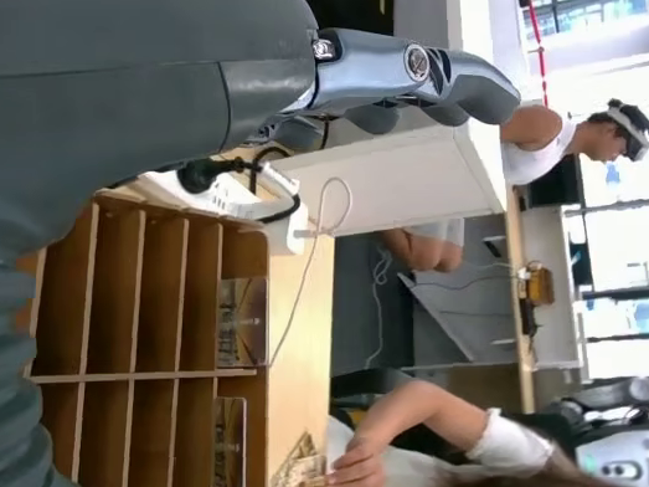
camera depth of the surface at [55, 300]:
0.319 m
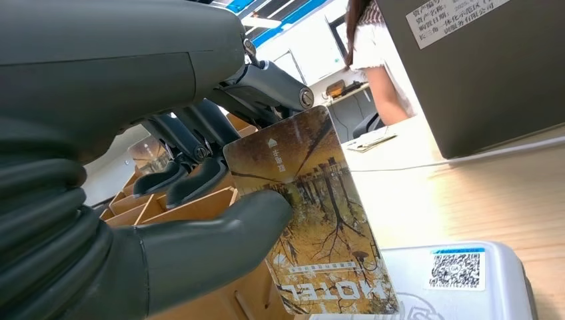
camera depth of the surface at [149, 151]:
0.298 m
